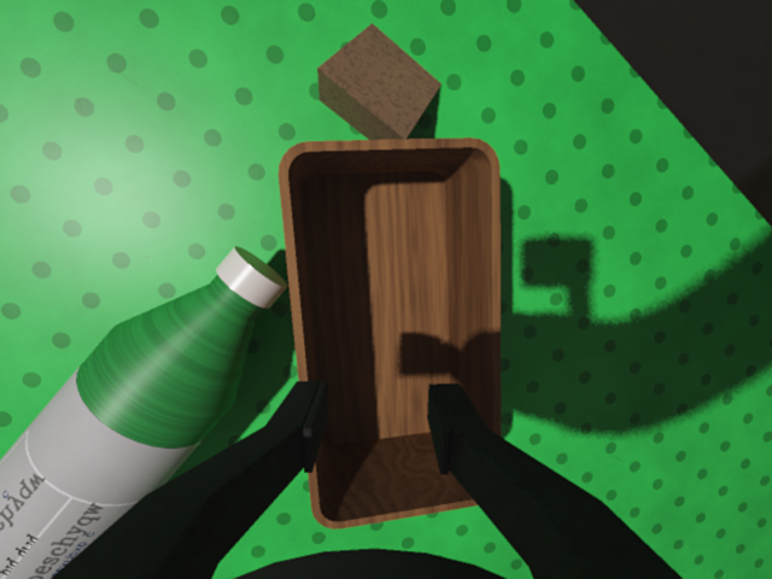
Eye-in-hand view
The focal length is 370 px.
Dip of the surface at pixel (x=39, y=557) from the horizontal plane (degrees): 17
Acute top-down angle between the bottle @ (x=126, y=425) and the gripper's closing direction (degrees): 50
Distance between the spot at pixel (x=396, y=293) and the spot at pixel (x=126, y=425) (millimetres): 140
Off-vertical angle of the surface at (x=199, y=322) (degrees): 63
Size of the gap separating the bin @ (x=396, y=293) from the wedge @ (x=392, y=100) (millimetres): 5
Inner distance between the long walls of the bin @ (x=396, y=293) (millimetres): 82
